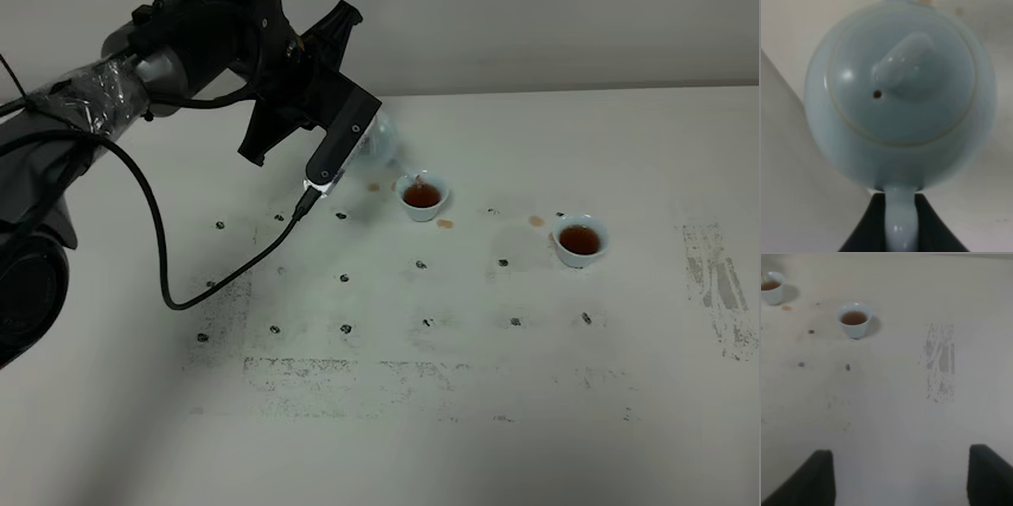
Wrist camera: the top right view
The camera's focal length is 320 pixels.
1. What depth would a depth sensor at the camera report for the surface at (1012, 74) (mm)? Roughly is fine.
190
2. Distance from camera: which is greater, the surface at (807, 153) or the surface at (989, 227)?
surface at (807, 153)
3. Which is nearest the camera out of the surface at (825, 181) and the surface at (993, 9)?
surface at (993, 9)
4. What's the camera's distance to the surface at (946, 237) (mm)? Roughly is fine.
89
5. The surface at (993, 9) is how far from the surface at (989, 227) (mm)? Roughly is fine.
166
